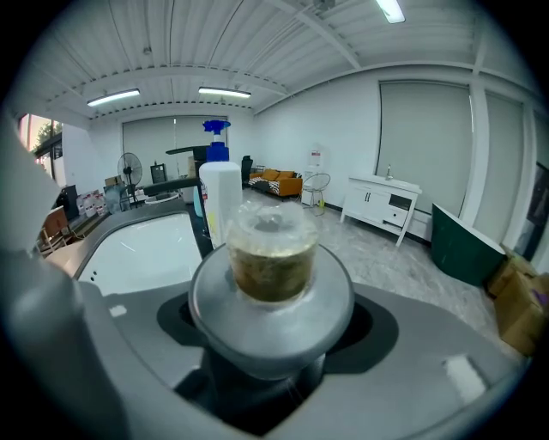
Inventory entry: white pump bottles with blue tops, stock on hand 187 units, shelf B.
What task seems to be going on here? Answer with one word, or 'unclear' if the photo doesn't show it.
Unclear

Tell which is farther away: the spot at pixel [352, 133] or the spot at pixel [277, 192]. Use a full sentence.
Comparing how far the spot at pixel [352, 133] and the spot at pixel [277, 192] are from the camera, the farther is the spot at pixel [277, 192].

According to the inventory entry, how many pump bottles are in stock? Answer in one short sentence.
There are 187 units in stock.

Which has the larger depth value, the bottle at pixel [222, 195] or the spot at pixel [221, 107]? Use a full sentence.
Between the bottle at pixel [222, 195] and the spot at pixel [221, 107], the greater distance from the camera belongs to the spot at pixel [221, 107].

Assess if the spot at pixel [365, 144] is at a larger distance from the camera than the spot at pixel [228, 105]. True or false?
False

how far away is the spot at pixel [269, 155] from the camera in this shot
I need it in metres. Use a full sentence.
The camera is separated from the spot at pixel [269, 155] by 4.08 m.

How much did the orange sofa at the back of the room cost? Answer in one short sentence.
I can't tell the sofa's price from the photo.

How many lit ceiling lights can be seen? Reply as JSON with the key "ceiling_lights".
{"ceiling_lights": 3}

